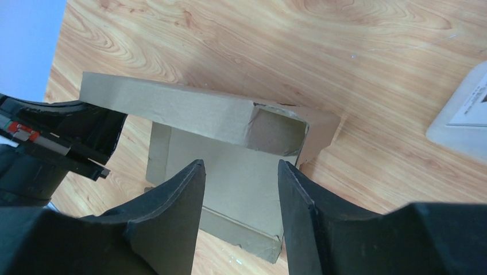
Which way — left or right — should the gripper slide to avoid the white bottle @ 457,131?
left
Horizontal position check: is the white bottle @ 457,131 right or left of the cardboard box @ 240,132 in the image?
right
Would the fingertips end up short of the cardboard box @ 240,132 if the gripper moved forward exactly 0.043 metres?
no
